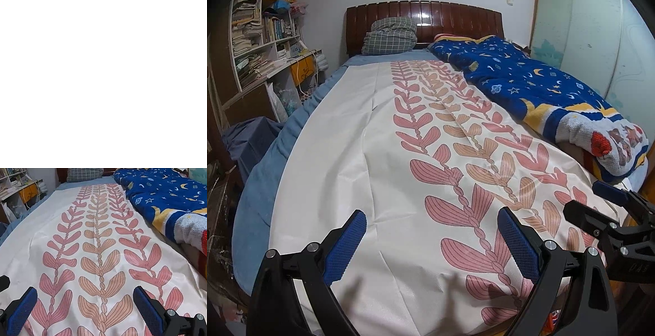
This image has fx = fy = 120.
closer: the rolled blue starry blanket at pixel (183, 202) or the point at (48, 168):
the rolled blue starry blanket at pixel (183, 202)
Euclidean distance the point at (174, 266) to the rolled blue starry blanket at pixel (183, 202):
13.7 inches
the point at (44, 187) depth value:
62.1 inches
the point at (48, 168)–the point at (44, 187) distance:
13.9 inches
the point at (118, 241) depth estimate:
13.8 inches
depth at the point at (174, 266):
9.9 inches
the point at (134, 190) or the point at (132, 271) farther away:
the point at (134, 190)
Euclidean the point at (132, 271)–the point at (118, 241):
4.6 inches
